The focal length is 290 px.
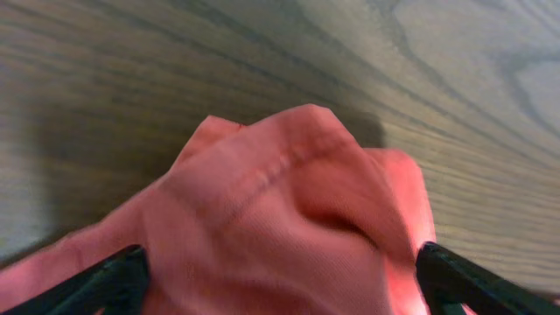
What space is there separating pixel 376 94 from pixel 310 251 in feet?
0.312

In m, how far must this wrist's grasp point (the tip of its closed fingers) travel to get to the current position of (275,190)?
0.032

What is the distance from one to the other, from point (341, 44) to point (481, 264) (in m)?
0.177

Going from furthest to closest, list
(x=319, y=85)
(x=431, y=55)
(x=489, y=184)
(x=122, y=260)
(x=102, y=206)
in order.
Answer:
(x=489, y=184), (x=431, y=55), (x=319, y=85), (x=102, y=206), (x=122, y=260)

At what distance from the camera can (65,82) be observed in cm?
10.5

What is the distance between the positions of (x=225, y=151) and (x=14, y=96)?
0.076 m

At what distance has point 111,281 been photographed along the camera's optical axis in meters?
0.075

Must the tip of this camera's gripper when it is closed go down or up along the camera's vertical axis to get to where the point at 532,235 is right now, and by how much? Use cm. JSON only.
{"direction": "down", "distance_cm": 2.6}

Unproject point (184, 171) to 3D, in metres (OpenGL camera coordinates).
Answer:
(-0.039, -0.005, -0.112)

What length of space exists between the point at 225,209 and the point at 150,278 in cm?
3.5

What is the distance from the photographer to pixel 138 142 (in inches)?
4.50

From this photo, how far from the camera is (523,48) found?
20.4 cm

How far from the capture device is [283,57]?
0.136 metres

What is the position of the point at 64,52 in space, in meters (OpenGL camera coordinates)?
(-0.081, 0.039, -0.104)

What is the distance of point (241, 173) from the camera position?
0.383 feet

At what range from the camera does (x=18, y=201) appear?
0.330ft

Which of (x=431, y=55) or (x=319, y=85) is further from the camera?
(x=431, y=55)

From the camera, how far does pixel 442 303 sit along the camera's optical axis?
0.272 feet

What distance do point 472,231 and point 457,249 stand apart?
18 mm

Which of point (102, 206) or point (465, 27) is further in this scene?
point (465, 27)

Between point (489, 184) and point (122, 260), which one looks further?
point (489, 184)

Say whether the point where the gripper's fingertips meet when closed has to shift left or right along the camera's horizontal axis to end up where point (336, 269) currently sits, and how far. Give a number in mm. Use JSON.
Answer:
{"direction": "right", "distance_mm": 22}

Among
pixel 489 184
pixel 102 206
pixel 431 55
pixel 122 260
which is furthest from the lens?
pixel 489 184

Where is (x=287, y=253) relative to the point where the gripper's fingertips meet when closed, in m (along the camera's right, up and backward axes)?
(0.003, -0.003, -0.016)

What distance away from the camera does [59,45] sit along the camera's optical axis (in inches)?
4.08

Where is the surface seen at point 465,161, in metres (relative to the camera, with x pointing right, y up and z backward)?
(0.121, -0.002, -0.185)

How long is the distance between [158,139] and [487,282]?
11.7cm
